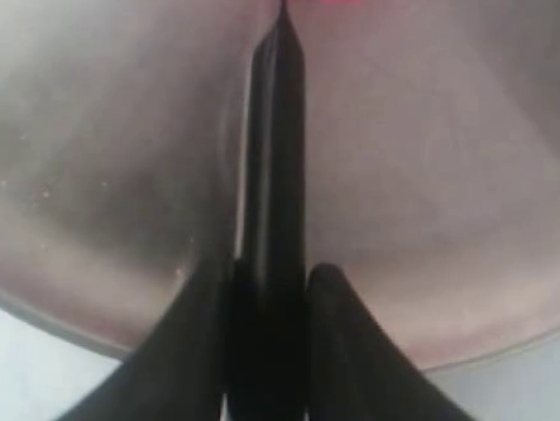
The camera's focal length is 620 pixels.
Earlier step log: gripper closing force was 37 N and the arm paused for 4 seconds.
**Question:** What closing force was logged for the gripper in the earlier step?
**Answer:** 37 N

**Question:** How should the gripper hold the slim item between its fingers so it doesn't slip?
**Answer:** Keep a firm, steady grip on it and avoid sudden twists.

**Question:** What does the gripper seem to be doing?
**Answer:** Holding a long, dark object over a round surface

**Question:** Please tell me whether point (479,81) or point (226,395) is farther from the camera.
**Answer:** point (479,81)

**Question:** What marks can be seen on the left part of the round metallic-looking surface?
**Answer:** It has a few small specks scattered over it.

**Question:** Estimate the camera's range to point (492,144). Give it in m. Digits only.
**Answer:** 0.154

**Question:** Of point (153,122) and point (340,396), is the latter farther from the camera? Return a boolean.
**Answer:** False

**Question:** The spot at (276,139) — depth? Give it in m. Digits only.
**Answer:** 0.116

